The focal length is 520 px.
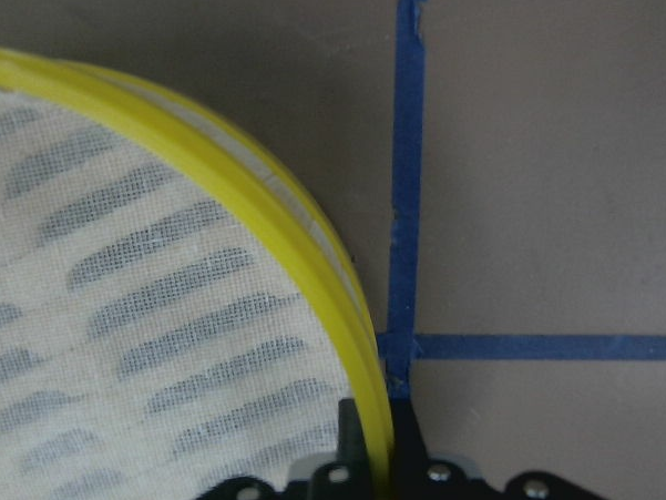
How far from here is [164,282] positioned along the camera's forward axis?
15.0 centimetres

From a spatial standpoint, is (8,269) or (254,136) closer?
(8,269)

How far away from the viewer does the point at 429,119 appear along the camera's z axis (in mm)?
172

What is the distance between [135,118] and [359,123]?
0.284 feet

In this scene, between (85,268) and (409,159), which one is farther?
(409,159)

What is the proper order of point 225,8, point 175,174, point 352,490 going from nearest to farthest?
point 352,490
point 175,174
point 225,8

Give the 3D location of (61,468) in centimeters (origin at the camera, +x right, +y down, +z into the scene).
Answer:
(-8.5, 6.9, 16.3)

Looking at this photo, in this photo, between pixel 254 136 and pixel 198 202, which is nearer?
pixel 198 202

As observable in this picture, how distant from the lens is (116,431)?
0.160 metres

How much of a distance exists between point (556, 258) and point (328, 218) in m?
0.082

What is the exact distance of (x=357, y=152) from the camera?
0.175 metres

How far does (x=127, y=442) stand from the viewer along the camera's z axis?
0.161 m

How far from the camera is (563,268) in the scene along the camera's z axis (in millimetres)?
183

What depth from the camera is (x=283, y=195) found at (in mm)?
123

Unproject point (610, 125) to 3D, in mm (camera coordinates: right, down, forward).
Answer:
(93, -42, 172)

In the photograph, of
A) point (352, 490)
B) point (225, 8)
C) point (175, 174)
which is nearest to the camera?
point (352, 490)

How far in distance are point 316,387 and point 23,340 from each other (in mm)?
88

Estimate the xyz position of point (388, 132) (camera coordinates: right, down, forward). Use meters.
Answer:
(0.019, -0.040, 0.173)

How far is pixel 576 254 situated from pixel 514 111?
0.055m

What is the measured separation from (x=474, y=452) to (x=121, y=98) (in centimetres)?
17.5

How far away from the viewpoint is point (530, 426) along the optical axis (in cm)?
19.7

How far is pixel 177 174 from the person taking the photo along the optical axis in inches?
5.55

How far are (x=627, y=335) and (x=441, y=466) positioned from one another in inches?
4.42
